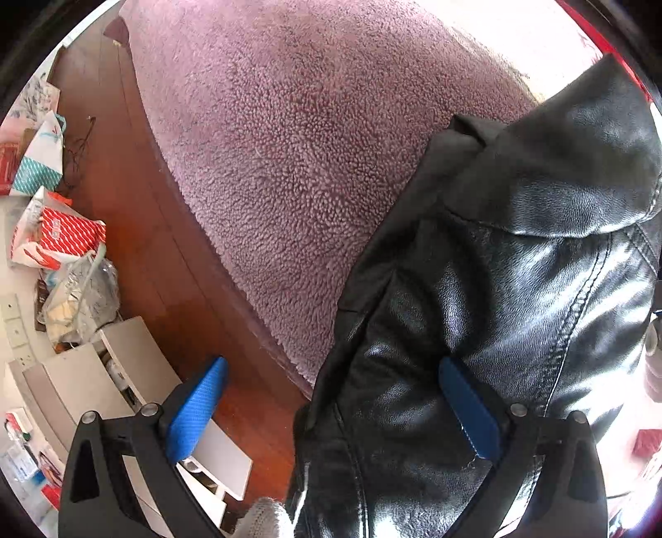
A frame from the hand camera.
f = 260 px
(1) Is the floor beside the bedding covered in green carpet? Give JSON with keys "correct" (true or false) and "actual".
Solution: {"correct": false, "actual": "The floor is a smooth reddish-brown, wood-like surface."}
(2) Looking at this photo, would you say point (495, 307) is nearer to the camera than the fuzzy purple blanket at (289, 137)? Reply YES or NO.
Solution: YES
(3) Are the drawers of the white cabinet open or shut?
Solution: At least one drawer of the white cabinet is pulled open.
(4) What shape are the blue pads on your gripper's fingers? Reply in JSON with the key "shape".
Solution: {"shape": "roughly rectangular"}
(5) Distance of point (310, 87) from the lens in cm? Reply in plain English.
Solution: The depth is 10.5 centimetres.
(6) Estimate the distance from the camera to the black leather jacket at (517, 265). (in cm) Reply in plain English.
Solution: Its depth is about 8.1 centimetres.
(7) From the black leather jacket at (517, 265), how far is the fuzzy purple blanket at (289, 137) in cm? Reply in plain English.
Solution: Looks like 11.7 centimetres.
